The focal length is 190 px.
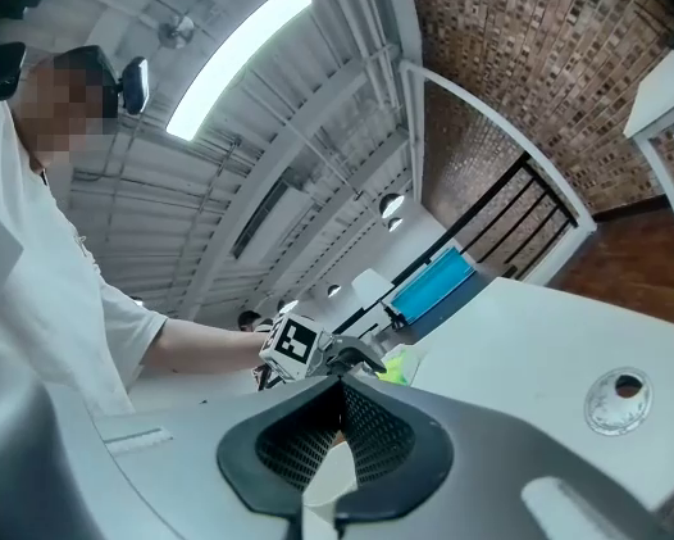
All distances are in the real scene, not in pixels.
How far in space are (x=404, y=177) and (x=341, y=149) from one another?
8.434 ft

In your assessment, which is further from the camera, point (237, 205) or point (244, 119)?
point (237, 205)

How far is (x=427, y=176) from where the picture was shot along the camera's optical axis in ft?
13.572

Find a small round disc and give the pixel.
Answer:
(619,399)

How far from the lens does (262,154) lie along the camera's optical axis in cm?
212.6

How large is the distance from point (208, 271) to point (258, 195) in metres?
1.444

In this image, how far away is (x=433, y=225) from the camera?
463.9 cm

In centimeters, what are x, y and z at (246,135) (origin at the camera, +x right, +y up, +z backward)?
(-97.6, 147.7, -177.4)

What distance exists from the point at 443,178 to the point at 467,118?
1.945m

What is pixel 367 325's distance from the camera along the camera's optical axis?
182.50 inches

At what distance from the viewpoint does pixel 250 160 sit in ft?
6.848

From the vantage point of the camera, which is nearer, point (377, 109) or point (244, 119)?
point (244, 119)

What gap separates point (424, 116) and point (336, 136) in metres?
1.408

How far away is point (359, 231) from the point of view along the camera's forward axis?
16.510ft

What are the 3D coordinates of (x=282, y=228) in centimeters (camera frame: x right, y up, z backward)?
(-87.3, 66.4, -303.0)

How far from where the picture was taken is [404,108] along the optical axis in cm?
265.3

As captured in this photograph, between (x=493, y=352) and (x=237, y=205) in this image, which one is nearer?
(x=493, y=352)

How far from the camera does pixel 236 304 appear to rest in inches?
184.57
